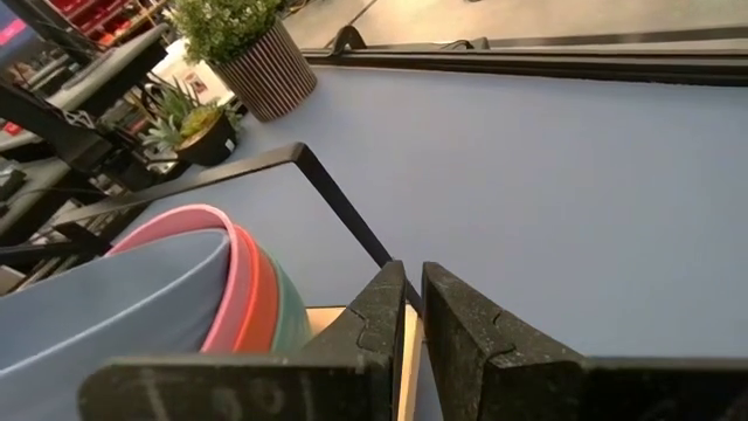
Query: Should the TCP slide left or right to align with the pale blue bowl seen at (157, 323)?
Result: left
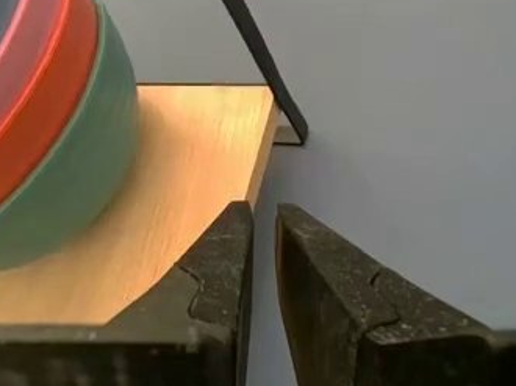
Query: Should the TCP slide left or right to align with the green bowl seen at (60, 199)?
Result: left
